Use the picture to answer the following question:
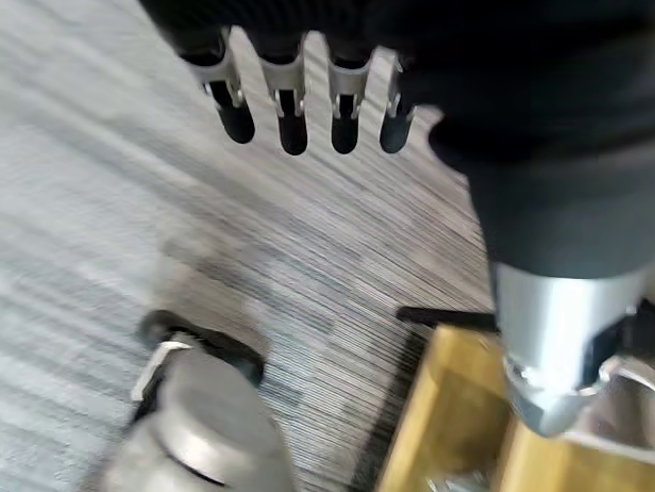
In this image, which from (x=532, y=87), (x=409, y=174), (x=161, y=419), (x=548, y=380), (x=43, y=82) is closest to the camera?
(x=532, y=87)

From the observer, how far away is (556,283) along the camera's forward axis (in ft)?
0.243

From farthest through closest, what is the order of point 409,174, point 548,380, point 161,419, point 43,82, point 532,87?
point 409,174 > point 43,82 > point 161,419 > point 548,380 > point 532,87

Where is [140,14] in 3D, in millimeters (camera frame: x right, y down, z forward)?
(-289, -358, 542)

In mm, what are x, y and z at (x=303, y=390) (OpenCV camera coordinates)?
(-40, 246, 554)

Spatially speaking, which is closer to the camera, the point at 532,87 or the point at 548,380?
the point at 532,87

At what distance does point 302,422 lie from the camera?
0.546 m

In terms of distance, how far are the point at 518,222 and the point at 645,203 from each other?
2.7 centimetres

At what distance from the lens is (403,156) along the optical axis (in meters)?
0.686

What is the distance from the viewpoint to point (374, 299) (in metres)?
0.621

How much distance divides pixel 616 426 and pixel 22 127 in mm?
791

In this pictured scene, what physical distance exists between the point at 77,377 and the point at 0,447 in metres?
0.121

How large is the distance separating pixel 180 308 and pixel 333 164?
1.188 ft

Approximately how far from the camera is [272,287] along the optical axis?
561mm

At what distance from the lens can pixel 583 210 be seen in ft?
0.200

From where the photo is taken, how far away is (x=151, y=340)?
45.6 centimetres

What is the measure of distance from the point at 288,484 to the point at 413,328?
0.451m

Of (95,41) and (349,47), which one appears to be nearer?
(349,47)

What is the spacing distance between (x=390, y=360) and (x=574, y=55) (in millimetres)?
618

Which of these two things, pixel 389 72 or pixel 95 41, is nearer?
pixel 95 41

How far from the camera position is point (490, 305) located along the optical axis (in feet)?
2.332

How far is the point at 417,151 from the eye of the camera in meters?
0.699

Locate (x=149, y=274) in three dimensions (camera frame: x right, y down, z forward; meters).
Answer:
(-0.266, 0.043, 0.502)
